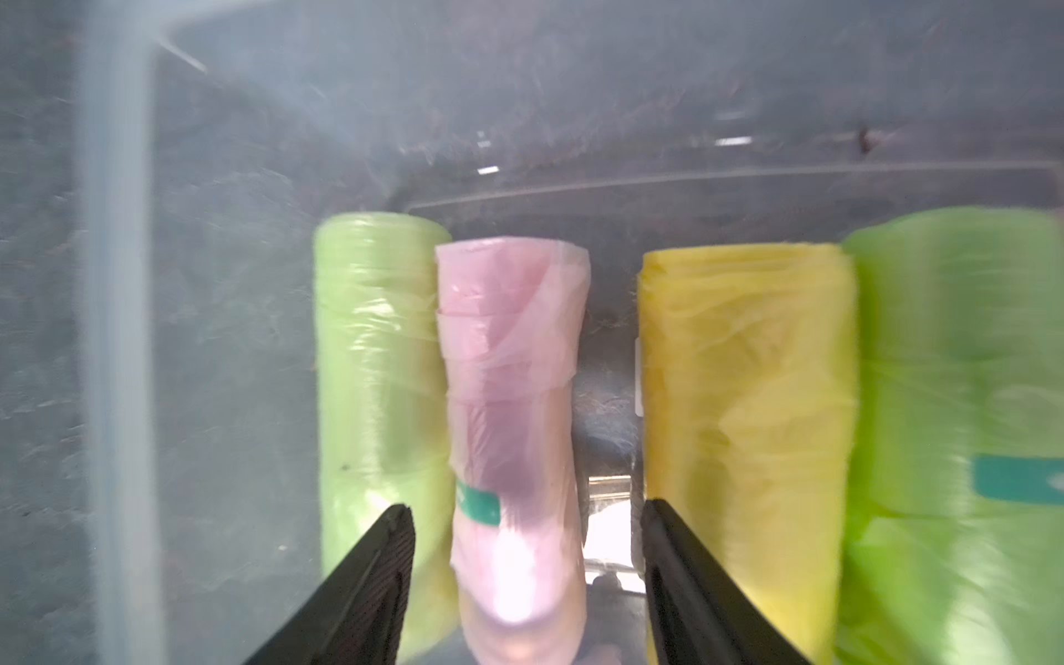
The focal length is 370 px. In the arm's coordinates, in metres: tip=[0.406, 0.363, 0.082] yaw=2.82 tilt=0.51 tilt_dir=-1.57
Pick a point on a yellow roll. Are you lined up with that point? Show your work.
Yellow roll: pixel (743, 374)
Going straight down, the gripper lands at: (536, 501)
Error right in the image ≈ 0.056 m
Error up in the image ≈ 0.038 m
Image right, in the arm's axes = (cos(yaw), sin(yaw)) = (cos(2.82), sin(2.82)) = (-0.949, 0.316)
Image up, in the arm's axes = (-sin(yaw), cos(yaw)) = (-0.316, -0.949)
Move = error right × image right + error up × image up = 0.056 × (-0.949, 0.316) + 0.038 × (-0.316, -0.949) = (-0.065, -0.018) m
Goal = tip + move = (0.406, 0.363) + (-0.065, -0.018) = (0.341, 0.345) m
Distance to move = √((-0.065)² + (-0.018)²) = 0.067 m
Lined up (within 0.02 m)? 0.067 ≥ 0.02, so no
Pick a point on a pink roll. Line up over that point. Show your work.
Pink roll: pixel (511, 374)
Going straight down, the gripper lands at: (536, 501)
Error right in the image ≈ -0.008 m
Error up in the image ≈ 0.036 m
Image right, in the arm's axes = (cos(yaw), sin(yaw)) = (cos(2.82), sin(2.82)) = (-0.949, 0.316)
Image up, in the arm's axes = (-sin(yaw), cos(yaw)) = (-0.316, -0.949)
Move = error right × image right + error up × image up = -0.008 × (-0.949, 0.316) + 0.036 × (-0.316, -0.949) = (-0.004, -0.037) m
Goal = tip + move = (0.406, 0.363) + (-0.004, -0.037) = (0.402, 0.326) m
Distance to move = √((-0.004)² + (-0.037)²) = 0.037 m
Lined up before the move (within 0.02 m)? 0.037 ≥ 0.02, so no
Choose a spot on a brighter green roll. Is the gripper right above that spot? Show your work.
Brighter green roll: pixel (949, 403)
Going straight down, the gripper lands at: (536, 501)
Error right in the image ≈ 0.106 m
Error up in the image ≈ 0.032 m
Image right, in the arm's axes = (cos(yaw), sin(yaw)) = (cos(2.82), sin(2.82)) = (-0.949, 0.316)
Image up, in the arm's axes = (-sin(yaw), cos(yaw)) = (-0.316, -0.949)
Move = error right × image right + error up × image up = 0.106 × (-0.949, 0.316) + 0.032 × (-0.316, -0.949) = (-0.111, 0.003) m
Goal = tip + move = (0.406, 0.363) + (-0.111, 0.003) = (0.295, 0.366) m
Distance to move = √((-0.111)² + 0.003²) = 0.111 m
Lined up (within 0.02 m)? 0.111 ≥ 0.02, so no
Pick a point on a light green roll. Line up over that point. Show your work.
Light green roll: pixel (374, 346)
Going straight down, the gripper lands at: (536, 501)
Error right in the image ≈ -0.054 m
Error up in the image ≈ 0.043 m
Image right, in the arm's axes = (cos(yaw), sin(yaw)) = (cos(2.82), sin(2.82)) = (-0.949, 0.316)
Image up, in the arm's axes = (-sin(yaw), cos(yaw)) = (-0.316, -0.949)
Move = error right × image right + error up × image up = -0.054 × (-0.949, 0.316) + 0.043 × (-0.316, -0.949) = (0.038, -0.058) m
Goal = tip + move = (0.406, 0.363) + (0.038, -0.058) = (0.444, 0.305) m
Distance to move = √(0.038² + (-0.058)²) = 0.069 m
Lined up before the move (within 0.02 m)? 0.069 ≥ 0.02, so no
